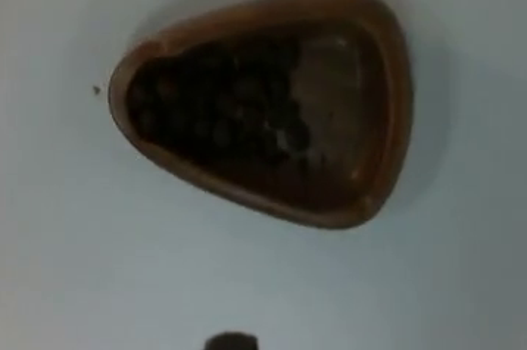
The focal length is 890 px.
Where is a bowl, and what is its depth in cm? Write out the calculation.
Position in the image: (351, 78)
Edge pixels: (111, 108), (411, 108)
Span in pixels = 411 − 111 = 300 px
Physical span ≈ 9.4 cm
Distance from the camera = focal length × physical span ÷ span in pixels = 890 × 9.4 ÷ 300 = 27.9 cm
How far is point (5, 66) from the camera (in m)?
0.296
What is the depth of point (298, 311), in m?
0.310
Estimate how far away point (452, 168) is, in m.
0.304
